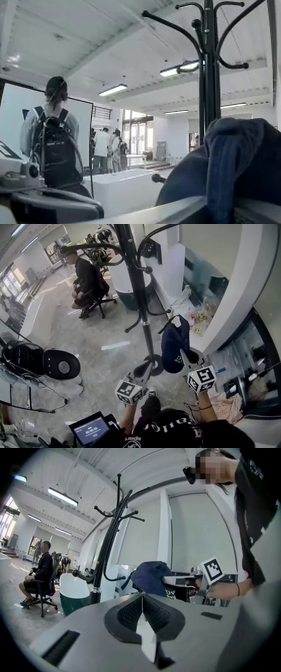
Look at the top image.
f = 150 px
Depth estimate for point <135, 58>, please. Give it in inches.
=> ~131.3 inches
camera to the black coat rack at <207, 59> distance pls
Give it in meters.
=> ~0.375 meters
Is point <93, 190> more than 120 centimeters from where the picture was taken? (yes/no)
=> yes
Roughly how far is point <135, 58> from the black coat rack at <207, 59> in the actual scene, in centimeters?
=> ~313.5 centimeters
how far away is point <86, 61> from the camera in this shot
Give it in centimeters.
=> ~348.9 centimeters
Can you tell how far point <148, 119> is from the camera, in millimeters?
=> ~4956 millimeters
